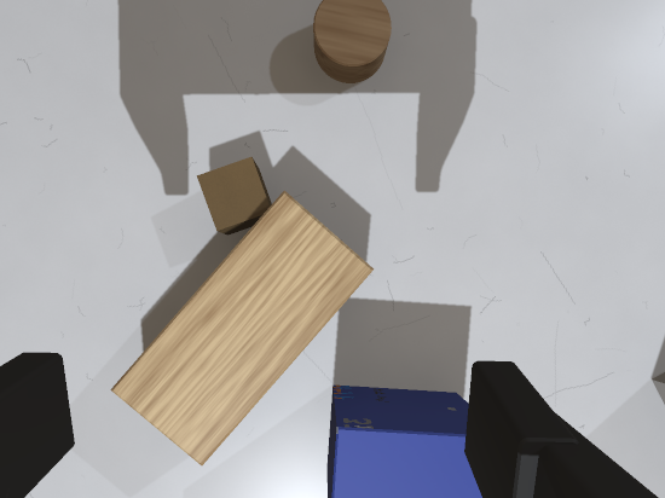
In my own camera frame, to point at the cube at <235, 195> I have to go up.
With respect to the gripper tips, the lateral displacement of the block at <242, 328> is one inch left.
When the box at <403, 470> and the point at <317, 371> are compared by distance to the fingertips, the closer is the box at <403, 470>.
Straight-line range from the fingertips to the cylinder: seven inches.
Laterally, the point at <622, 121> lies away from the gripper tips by six inches right.
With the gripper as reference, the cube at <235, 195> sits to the left.
